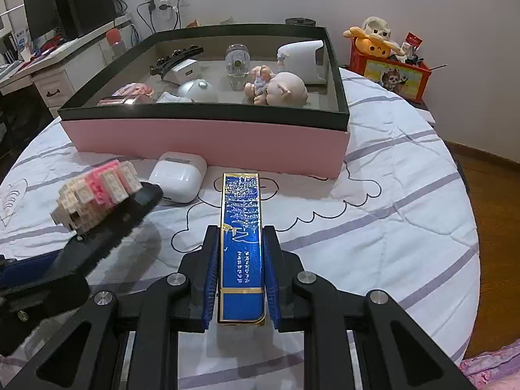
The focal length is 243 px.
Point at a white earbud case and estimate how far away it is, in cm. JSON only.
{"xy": [179, 175], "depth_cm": 17.7}
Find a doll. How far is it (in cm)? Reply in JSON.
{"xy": [283, 88], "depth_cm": 19.3}
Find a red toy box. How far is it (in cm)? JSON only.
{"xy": [389, 69], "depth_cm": 74.2}
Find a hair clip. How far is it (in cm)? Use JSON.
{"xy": [177, 57], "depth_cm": 29.8}
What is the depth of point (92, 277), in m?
0.140
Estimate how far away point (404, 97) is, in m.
0.798
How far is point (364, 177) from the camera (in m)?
0.179
